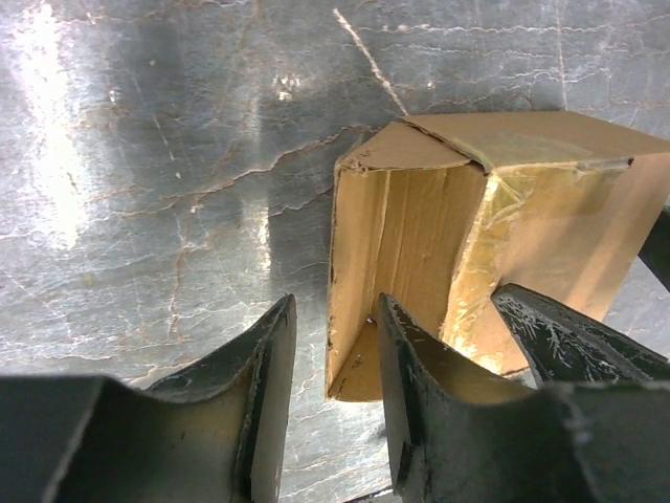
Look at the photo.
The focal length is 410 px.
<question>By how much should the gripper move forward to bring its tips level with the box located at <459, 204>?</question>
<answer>0.017 m</answer>
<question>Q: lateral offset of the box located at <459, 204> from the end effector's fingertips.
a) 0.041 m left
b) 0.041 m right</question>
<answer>b</answer>
